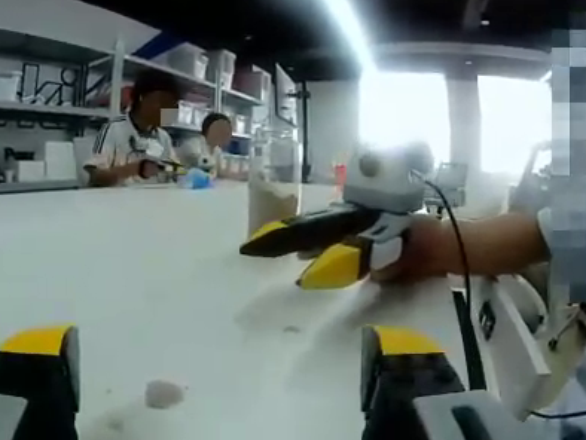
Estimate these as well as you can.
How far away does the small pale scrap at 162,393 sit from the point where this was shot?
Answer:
roughly 6 inches
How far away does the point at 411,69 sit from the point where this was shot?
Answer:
roughly 190 inches
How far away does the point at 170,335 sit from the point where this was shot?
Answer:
roughly 9 inches
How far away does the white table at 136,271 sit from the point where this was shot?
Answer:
roughly 13 inches
